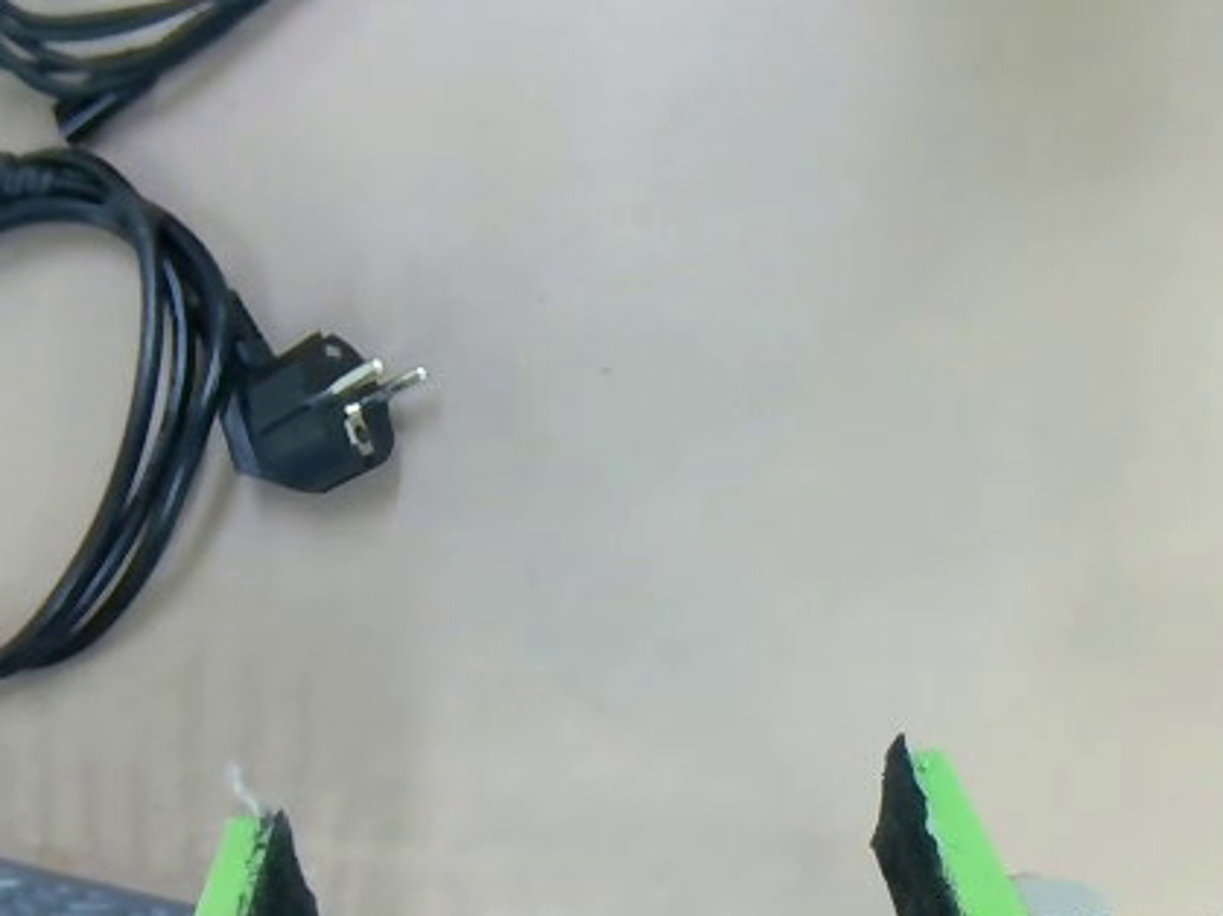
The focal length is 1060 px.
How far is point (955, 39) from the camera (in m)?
0.272
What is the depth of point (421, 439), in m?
0.281
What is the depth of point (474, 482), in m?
0.281
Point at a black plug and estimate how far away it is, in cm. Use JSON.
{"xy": [305, 415], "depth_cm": 25.3}
